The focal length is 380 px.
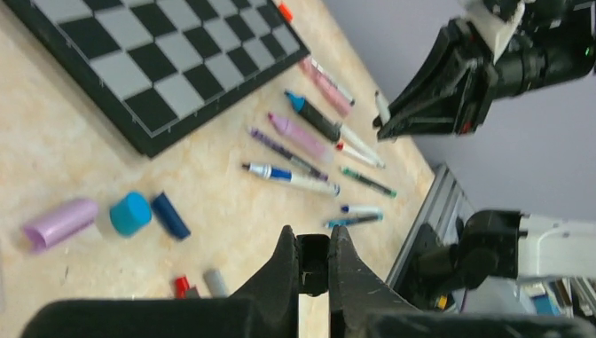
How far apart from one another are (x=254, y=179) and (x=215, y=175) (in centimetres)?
4.6

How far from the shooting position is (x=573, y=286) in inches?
41.22

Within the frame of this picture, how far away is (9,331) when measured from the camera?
0.730ft

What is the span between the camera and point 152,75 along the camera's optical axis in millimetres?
341

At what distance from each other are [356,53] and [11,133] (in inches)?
24.36

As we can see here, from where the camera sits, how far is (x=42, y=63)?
302mm

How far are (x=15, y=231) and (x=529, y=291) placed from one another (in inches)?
35.48

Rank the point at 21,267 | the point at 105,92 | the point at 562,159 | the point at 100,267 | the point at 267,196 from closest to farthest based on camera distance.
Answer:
the point at 21,267 < the point at 100,267 < the point at 105,92 < the point at 267,196 < the point at 562,159

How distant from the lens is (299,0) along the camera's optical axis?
636mm

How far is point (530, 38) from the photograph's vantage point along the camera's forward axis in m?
0.346

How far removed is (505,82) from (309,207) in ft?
0.783

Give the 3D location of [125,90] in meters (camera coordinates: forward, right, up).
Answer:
(0.317, -0.138, 0.063)

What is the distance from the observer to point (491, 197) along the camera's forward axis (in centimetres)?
76.1

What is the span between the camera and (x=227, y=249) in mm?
344

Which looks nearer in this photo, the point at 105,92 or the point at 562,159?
the point at 105,92

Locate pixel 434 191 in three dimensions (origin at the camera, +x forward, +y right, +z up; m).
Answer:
(0.690, 0.250, -0.041)

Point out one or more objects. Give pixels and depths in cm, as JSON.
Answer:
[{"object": "dark cap", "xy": [312, 265], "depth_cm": 13.0}]

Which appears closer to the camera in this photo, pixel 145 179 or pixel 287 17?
pixel 145 179
